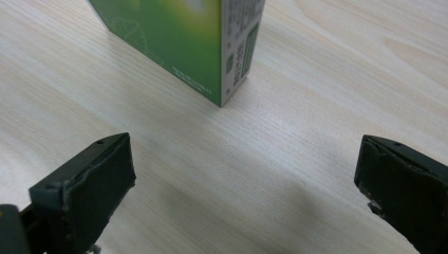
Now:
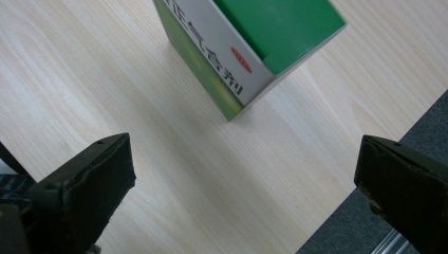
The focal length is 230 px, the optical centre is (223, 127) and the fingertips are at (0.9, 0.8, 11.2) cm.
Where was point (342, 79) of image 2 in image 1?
[355, 17]
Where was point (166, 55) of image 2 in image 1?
[105, 46]
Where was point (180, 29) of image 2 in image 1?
out of view
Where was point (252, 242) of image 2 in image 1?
out of view
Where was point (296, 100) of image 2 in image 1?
[306, 55]
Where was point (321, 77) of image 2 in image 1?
[327, 21]
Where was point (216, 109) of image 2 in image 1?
[195, 96]
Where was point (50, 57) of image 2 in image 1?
out of view
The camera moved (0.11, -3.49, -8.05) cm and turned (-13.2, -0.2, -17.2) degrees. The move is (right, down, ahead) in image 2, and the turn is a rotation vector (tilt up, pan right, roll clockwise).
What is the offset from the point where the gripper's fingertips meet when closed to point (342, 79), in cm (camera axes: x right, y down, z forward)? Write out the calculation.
Match in image 1: (355, 17)
Lens distortion: small
Without the rotation = (355, 17) rotated by (13.2, 0.2, 17.2) degrees = (412, -3)
Disparity in y = -3 - 79 = -82 px
Pixels from centre = -3 - 127 = -130 px
Depth = (focal length * move down - pixels from centre * move ahead) / disparity = (230 * (-3.49) - (-130) * (-8.05)) / (-82) = (-802.7 - 1046.5) / (-82) = -1849.2 / (-82) = 22.6 cm
Right of the camera ~ 11.9 cm
Down from the camera ~ -4.7 cm
From the fingertips = (right, down, depth) - fingertips = (11.9, -4.7, 22.6) - (0.9, 0.8, 11.2) = (11.0, -5.5, 11.4) cm
Would closing now pinch that exact spot? no
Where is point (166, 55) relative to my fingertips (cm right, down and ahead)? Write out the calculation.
Match in image 1: (105, 46)
Lens distortion: small
Without the rotation = (105, 46) rotated by (13.2, 0.2, 17.2) degrees = (131, -57)
Disparity in y = -57 - 55 = -112 px
Pixels from centre = -57 - 127 = -184 px
Depth = (focal length * move down - pixels from centre * move ahead) / disparity = (230 * (-3.49) - (-184) * (-8.05)) / (-112) = (-802.7 - 1481.2) / (-112) = -2283.9 / (-112) = 20.4 cm
Right of the camera = (x - centre x) * depth / focal length = (166 - 223) * 20.4 / 230 = -5.1 cm
Down from the camera = (y - centre y) * depth / focal length = (55 - 127) * 20.4 / 230 = -6.4 cm
From the fingertips = (right, down, depth) - fingertips = (-5.1, -6.4, 20.4) - (0.9, 0.8, 11.2) = (-6.0, -7.2, 9.2) cm
Would closing now pinch that exact spot? no
